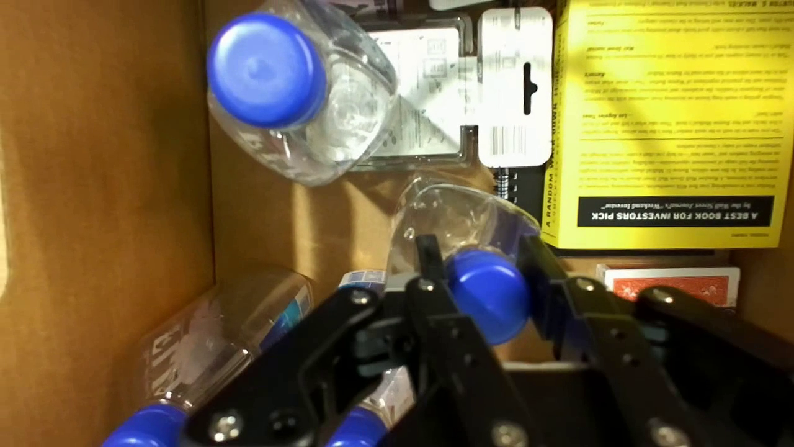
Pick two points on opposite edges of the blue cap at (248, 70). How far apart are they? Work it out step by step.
Real size ≈ 3.1 cm
Edges: (207, 70), (324, 70)
Size in the image = 324 - 207 = 117 px
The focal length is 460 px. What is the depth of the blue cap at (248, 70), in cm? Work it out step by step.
Distance from the camera = focal length × real size / size in the image = 460 × 3.1 / 117 = 12.2 cm
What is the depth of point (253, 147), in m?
0.17
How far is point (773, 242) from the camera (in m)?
0.28
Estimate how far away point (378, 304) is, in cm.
12.1
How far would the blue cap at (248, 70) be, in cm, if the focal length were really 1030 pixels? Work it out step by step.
Distance from the camera = focal length × real size / size in the image = 1030 × 3.1 / 117 = 27.3 cm
